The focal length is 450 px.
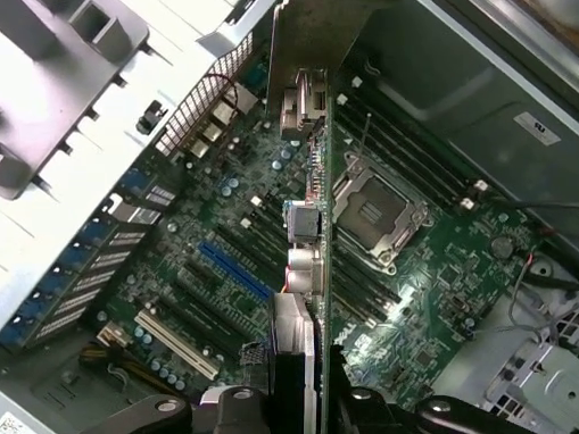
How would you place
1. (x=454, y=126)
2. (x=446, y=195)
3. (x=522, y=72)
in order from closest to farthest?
(x=522, y=72)
(x=454, y=126)
(x=446, y=195)

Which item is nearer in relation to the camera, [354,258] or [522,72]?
[522,72]

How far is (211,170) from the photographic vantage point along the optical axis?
1.289 ft

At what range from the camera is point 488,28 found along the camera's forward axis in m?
0.27

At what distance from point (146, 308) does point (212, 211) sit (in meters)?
0.10

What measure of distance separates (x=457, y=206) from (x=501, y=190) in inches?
1.92

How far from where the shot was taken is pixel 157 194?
322 mm

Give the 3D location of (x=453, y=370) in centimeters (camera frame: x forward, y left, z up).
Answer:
(41.3, -15.0, -14.2)

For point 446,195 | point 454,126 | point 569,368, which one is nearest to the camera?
point 569,368

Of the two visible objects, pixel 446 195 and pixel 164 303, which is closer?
pixel 164 303

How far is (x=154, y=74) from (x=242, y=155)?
0.12 metres

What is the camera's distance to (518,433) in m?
0.09

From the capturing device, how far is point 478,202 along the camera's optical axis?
41.0cm

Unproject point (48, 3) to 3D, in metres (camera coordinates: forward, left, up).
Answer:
(0.388, 0.213, 0.189)

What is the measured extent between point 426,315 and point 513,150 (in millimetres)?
158

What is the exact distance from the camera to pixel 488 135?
1.173 ft

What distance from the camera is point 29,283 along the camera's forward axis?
0.24m

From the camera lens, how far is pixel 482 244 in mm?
415

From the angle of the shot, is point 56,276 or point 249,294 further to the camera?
point 249,294

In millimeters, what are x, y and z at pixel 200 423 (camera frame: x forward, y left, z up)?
(105, 21, -50)

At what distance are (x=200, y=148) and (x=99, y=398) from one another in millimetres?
209

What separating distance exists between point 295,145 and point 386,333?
0.19m

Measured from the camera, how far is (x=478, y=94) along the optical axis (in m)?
0.32
